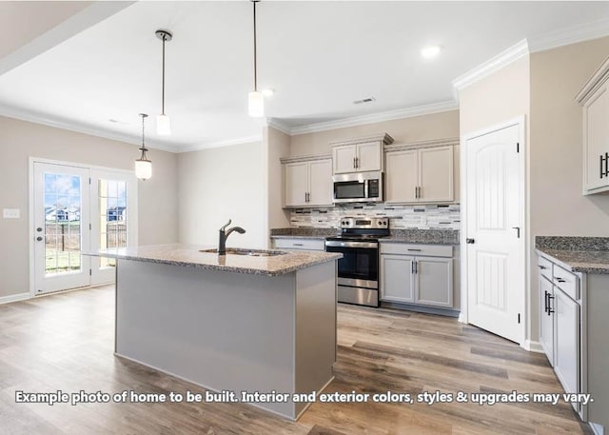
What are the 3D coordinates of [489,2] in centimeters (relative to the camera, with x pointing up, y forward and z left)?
(151, 220, -130)

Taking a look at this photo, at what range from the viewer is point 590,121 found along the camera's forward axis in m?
2.36

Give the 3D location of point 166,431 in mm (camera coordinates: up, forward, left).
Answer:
(-1175, 1718, 760)

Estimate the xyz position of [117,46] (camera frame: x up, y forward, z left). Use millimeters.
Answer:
(1467, 2682, 1601)

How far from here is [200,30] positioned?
249cm

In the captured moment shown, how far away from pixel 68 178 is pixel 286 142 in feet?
11.3

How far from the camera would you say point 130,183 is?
5703 millimetres

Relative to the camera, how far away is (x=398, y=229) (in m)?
4.40

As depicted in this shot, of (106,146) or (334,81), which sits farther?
(106,146)

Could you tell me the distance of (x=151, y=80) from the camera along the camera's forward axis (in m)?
3.35

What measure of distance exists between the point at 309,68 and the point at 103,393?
3.19 metres

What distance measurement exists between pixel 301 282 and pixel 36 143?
4868 millimetres

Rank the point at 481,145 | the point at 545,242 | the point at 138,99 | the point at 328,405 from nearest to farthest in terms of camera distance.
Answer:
1. the point at 328,405
2. the point at 545,242
3. the point at 481,145
4. the point at 138,99

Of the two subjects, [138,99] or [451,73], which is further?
[138,99]

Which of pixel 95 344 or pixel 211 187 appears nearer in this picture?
pixel 95 344

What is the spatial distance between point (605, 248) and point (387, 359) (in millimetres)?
1904

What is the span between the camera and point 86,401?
201 cm

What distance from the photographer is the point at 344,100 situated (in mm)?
3980

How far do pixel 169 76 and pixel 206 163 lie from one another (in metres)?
3.07

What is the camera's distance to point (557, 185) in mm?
2588

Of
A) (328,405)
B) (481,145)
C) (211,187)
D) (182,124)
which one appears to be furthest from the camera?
(211,187)

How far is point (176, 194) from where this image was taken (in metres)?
6.58

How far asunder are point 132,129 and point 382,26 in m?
4.45
